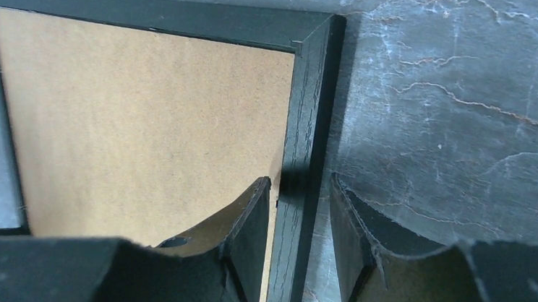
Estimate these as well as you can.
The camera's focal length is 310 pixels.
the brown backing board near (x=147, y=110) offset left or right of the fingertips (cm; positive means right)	-9.5
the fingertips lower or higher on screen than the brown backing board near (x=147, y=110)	lower
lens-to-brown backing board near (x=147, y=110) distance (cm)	19.5
